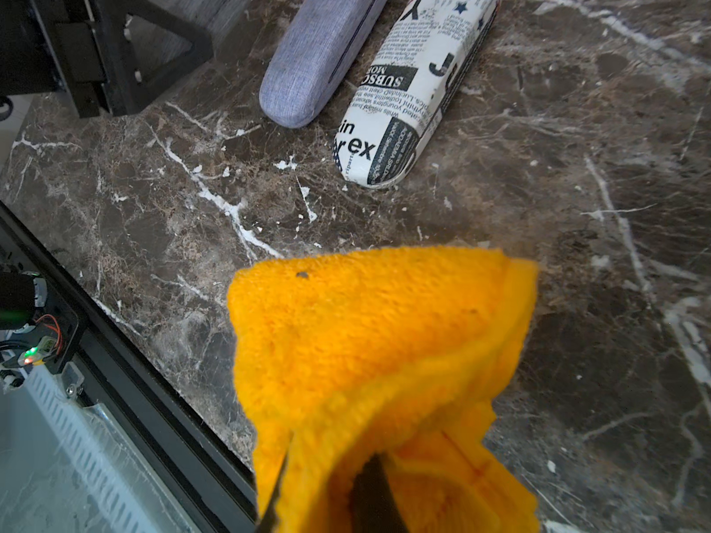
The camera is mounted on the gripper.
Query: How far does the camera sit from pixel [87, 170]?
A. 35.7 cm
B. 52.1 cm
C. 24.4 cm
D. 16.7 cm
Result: A
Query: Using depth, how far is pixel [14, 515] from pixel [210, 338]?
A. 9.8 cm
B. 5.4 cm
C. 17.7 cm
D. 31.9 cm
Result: D
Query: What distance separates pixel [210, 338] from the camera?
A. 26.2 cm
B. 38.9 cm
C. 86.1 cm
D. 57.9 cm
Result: A
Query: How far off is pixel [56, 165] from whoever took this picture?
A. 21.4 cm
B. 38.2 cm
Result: B
